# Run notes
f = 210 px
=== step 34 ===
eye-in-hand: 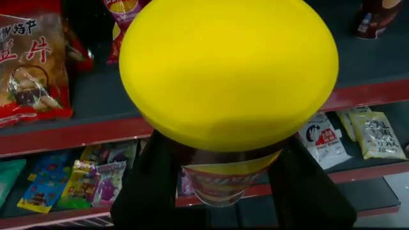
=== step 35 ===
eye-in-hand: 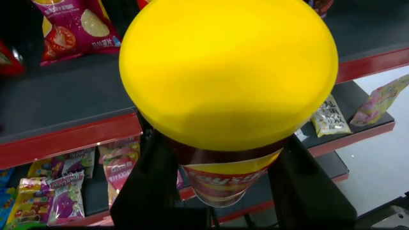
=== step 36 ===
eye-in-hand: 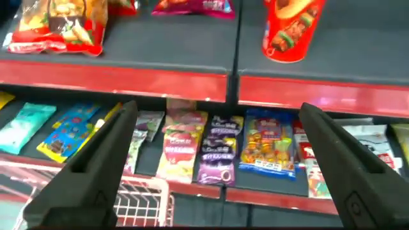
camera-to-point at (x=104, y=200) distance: 81 mm
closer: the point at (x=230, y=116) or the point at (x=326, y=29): the point at (x=326, y=29)
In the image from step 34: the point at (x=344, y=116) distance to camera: 798 mm
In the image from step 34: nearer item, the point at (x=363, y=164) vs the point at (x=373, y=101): the point at (x=373, y=101)
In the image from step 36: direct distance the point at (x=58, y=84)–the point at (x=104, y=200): 344 mm
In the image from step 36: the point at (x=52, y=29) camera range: 330 mm
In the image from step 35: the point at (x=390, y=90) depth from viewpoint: 697 mm
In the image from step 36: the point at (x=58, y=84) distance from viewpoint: 343 mm
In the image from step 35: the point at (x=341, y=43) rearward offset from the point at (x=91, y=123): 94 mm
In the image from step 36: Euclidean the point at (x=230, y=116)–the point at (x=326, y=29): 432 mm
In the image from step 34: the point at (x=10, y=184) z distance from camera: 726 mm
